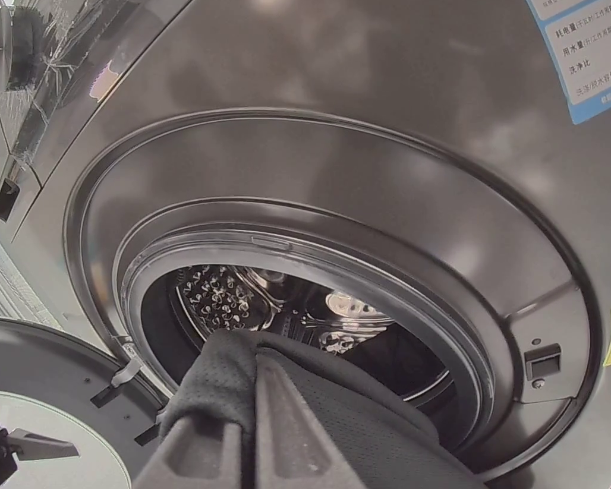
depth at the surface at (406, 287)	6.2in
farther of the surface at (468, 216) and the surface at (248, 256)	the surface at (248, 256)
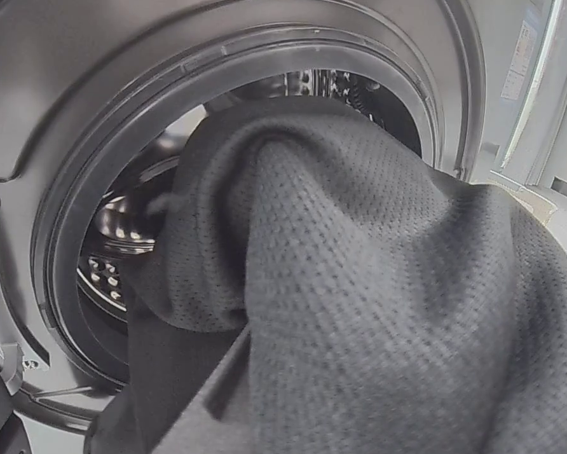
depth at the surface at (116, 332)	10.6in
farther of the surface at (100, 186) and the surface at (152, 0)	the surface at (100, 186)
